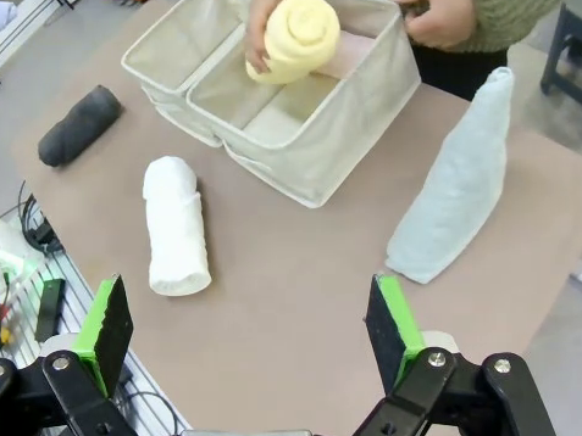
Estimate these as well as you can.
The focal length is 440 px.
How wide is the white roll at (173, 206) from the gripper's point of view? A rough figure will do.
It's about 8 cm across.
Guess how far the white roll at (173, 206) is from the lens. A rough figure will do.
Maybe 63 cm.
